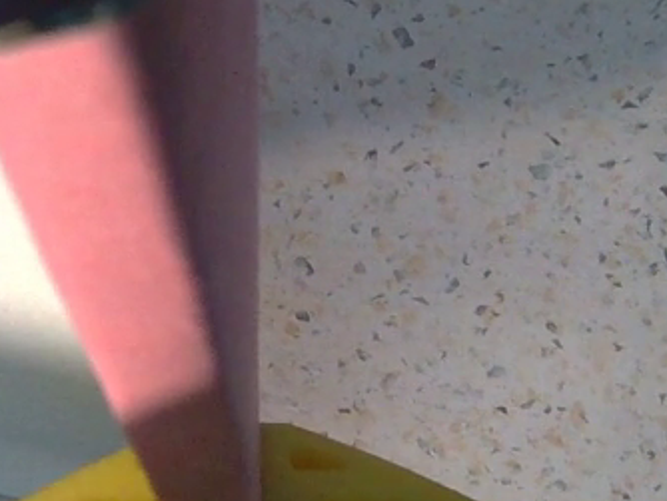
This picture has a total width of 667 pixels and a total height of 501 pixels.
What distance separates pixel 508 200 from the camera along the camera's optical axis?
0.170 meters

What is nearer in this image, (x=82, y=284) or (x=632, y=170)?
(x=82, y=284)

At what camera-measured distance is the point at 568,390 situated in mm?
176

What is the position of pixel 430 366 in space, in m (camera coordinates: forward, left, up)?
(0.171, -0.020, -0.024)

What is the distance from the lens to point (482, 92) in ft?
0.547

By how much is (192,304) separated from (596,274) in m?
0.145

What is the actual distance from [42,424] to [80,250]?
13.5 centimetres

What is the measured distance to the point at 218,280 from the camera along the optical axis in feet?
0.146

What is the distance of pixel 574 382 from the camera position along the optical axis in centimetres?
17.6

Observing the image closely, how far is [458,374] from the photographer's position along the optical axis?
0.172 m

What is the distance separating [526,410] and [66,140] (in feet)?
0.506

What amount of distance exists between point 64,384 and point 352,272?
0.210 ft

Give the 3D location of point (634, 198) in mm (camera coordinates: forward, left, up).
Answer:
(173, -63, 11)

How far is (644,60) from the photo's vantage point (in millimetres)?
171

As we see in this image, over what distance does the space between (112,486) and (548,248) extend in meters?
0.120

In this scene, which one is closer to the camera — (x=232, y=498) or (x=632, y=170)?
(x=232, y=498)

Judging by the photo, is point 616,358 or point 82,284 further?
point 616,358

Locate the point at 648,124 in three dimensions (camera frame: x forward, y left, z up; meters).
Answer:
(0.172, -0.066, 0.027)

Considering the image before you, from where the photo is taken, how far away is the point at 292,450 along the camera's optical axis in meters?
0.085

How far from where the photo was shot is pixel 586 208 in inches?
6.78

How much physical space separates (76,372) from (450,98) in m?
0.096
